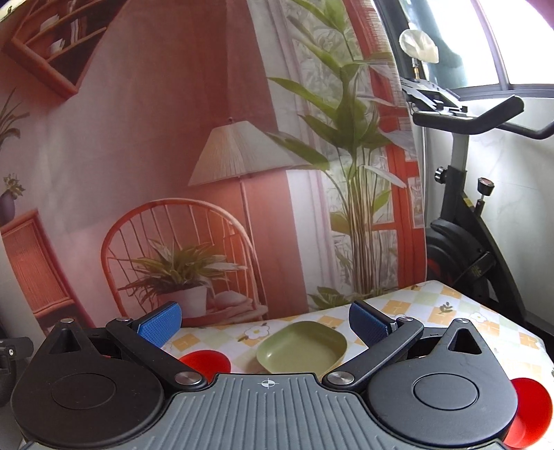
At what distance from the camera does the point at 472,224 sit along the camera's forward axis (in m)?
0.571

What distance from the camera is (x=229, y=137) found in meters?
0.544

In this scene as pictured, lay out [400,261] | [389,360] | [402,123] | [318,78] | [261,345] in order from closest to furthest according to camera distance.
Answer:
[389,360]
[261,345]
[318,78]
[402,123]
[400,261]

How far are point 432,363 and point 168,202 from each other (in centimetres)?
59.2

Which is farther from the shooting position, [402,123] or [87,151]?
[402,123]

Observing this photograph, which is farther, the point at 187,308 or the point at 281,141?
the point at 187,308

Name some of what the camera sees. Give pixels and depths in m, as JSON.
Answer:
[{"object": "green plate", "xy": [301, 348], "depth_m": 0.467}]

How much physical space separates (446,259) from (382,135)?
45.1 cm

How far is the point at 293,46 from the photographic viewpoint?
0.498 metres

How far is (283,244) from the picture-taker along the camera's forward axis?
65.7cm

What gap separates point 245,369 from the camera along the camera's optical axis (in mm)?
446

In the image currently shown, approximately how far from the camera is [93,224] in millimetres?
544

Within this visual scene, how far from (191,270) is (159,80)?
481mm

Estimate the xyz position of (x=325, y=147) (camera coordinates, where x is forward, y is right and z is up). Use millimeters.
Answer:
(592, 148, 230)

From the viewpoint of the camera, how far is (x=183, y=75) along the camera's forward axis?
1.576ft

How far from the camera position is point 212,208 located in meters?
0.594

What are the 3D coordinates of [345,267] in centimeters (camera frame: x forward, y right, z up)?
(69.1, 22.4, -7.3)

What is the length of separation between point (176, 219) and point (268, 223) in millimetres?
223
